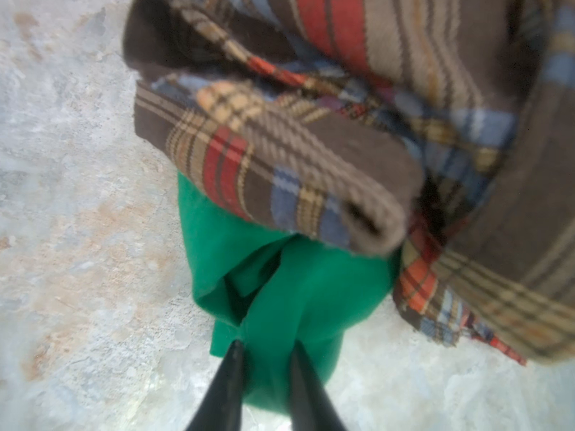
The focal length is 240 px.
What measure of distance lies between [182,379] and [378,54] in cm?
16.8

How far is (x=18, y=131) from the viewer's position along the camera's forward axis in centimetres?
12.5

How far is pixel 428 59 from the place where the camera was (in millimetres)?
60

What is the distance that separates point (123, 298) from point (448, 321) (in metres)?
0.163

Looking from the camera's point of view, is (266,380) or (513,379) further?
(513,379)

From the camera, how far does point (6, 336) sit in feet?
0.372

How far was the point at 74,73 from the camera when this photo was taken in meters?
0.137

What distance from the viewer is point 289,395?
8.6cm

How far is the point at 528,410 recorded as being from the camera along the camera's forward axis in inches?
8.15

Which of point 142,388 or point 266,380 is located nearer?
point 266,380

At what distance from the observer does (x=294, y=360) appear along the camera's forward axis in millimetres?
81

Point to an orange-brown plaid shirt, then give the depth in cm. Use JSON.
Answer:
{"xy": [462, 130], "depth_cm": 6.1}

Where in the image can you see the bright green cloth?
[294, 291]

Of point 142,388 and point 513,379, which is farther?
point 513,379

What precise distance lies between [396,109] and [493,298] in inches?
2.07

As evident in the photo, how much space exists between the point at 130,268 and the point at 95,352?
0.146 feet

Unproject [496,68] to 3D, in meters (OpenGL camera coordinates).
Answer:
(0.048, 0.032, -0.060)

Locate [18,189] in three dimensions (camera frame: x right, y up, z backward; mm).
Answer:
(-149, 14, -122)

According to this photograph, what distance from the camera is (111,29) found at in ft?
0.479
